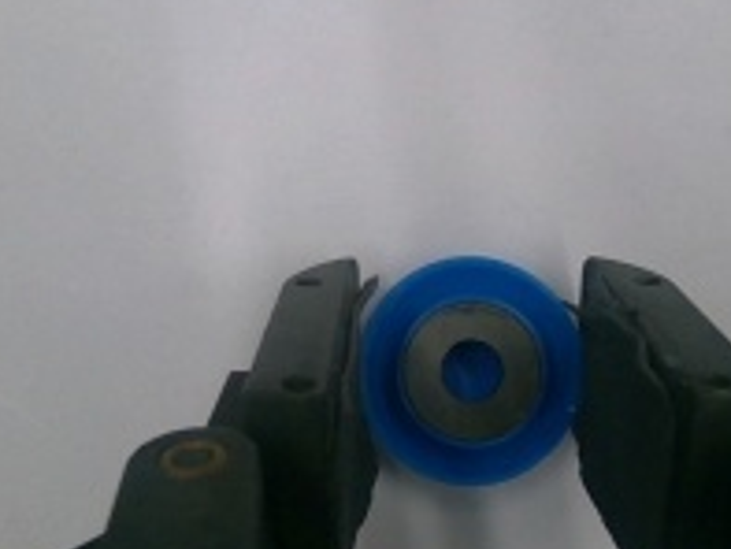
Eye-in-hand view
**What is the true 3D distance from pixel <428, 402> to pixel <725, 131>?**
5.6 cm

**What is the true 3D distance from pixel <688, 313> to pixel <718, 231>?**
3.6 cm

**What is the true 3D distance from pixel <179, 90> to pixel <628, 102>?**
6.3 cm

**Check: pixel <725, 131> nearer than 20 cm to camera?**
yes

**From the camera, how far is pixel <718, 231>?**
10.9 cm

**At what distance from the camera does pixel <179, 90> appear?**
11.4 cm

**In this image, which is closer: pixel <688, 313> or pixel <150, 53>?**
pixel <688, 313>

